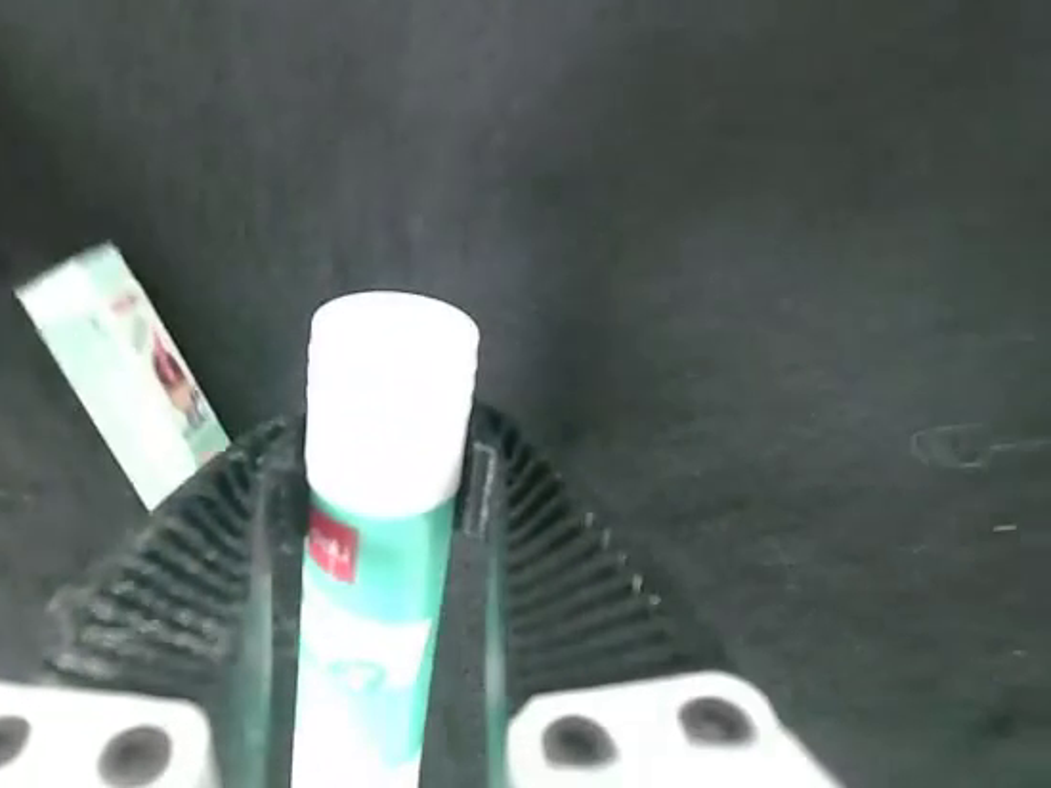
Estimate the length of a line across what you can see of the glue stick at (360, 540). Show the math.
Physical span ~ 2.1 cm
Endpoints: (308, 536), (448, 549)
Apparent span = sqrt((448 - 308)**2 + (549 - 536)**2) = 141 px
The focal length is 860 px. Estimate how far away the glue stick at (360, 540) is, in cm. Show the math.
Depth = focal length * physical span / apparent span = 860 * 2.1 / 141 = 12.8 cm
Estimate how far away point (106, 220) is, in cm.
18.6
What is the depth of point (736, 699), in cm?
7.8
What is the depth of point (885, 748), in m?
0.193
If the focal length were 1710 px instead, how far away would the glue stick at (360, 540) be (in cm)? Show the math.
Depth = focal length * physical span / apparent span = 1710 * 2.1 / 141 = 25.5 cm
